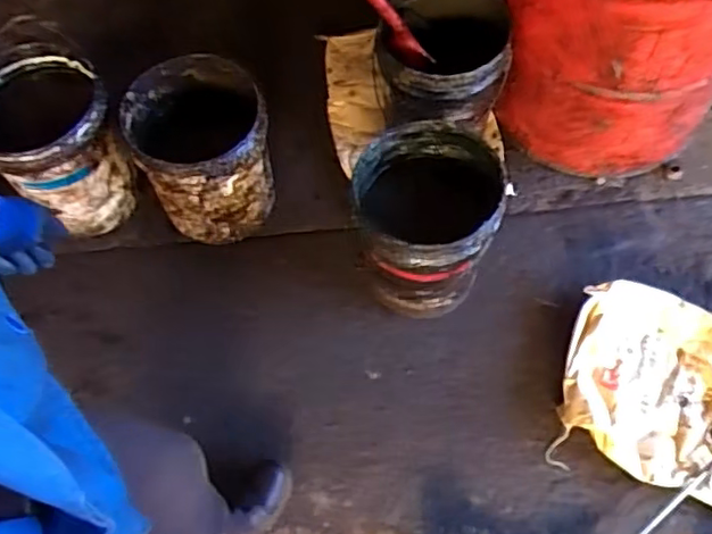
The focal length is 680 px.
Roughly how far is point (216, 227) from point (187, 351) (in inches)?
12.65

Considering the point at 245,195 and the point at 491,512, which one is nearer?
the point at 491,512

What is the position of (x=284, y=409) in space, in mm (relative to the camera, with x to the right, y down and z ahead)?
(-167, 335, 1596)

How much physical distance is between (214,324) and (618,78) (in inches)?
44.10

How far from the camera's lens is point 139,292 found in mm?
1794

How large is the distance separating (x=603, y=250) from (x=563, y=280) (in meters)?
0.140

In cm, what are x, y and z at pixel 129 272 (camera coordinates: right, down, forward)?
(-61.0, 1.4, 183.1)

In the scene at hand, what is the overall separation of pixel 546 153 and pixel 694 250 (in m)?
0.448

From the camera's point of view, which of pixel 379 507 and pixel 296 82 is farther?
pixel 296 82

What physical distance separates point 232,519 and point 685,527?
926 mm

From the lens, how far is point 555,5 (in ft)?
4.813

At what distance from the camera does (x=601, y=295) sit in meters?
1.591

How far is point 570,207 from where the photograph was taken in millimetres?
1821

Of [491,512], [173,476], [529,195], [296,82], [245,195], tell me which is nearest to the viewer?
[173,476]

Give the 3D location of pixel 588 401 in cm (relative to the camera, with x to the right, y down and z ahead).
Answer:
(50.4, 29.2, 147.5)

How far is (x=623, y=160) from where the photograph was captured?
5.885ft

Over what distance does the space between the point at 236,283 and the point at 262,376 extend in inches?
11.00

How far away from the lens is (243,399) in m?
1.619

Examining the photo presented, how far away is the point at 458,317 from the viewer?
1687 mm

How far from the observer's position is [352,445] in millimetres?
1541

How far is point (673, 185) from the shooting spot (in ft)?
6.005

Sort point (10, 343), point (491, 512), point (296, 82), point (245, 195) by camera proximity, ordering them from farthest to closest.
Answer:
point (296, 82)
point (245, 195)
point (491, 512)
point (10, 343)

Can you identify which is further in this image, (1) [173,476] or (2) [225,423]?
(2) [225,423]
